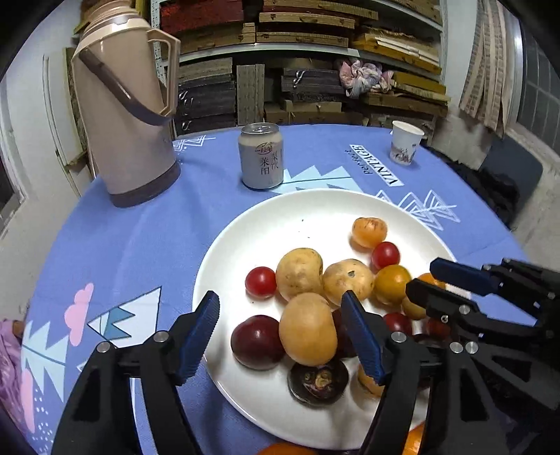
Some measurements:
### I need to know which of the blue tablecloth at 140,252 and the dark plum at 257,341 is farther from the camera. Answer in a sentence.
Of the pair the blue tablecloth at 140,252 and the dark plum at 257,341, the one farther out is the blue tablecloth.

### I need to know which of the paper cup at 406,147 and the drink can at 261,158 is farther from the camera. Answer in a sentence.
Of the pair the paper cup at 406,147 and the drink can at 261,158, the one farther out is the paper cup.

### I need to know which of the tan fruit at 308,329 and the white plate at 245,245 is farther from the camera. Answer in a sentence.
Of the pair the tan fruit at 308,329 and the white plate at 245,245, the one farther out is the white plate.

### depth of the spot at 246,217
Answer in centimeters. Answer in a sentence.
Seen from the camera, the spot at 246,217 lies at a depth of 21.8 centimeters.

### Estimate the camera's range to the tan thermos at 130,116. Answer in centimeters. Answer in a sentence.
Measured from the camera, the tan thermos at 130,116 is 21.4 centimeters away.

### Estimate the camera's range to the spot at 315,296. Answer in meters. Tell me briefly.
The spot at 315,296 is at a depth of 0.135 meters.

